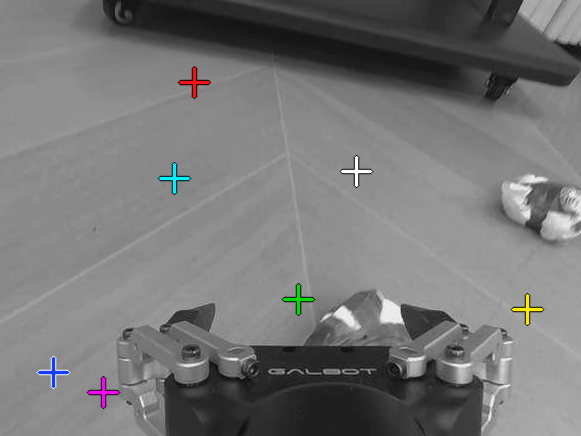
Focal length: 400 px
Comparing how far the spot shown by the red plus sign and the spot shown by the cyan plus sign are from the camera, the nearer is the spot shown by the cyan plus sign.
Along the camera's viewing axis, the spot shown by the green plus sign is 29 cm out.
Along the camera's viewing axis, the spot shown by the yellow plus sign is 34 cm out.
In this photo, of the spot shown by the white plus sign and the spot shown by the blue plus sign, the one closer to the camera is the spot shown by the blue plus sign.
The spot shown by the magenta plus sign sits 22 cm from the camera.
